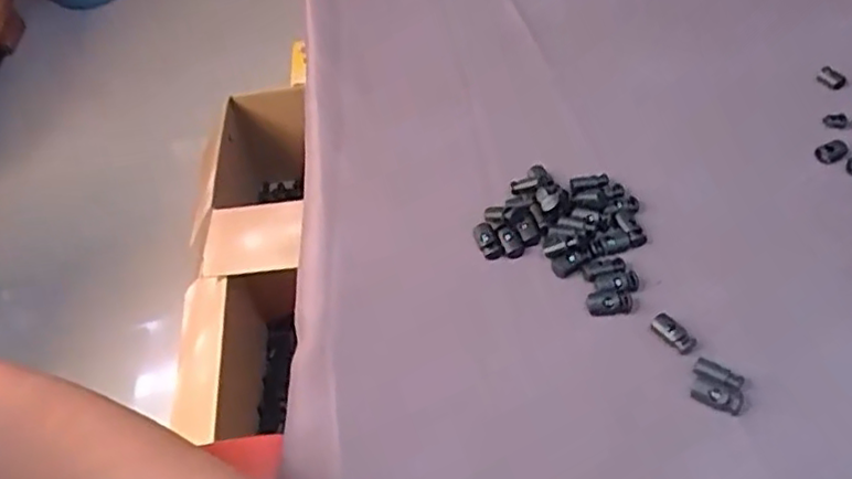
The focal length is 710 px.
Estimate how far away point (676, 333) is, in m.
0.330
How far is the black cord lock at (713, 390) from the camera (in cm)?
31.3
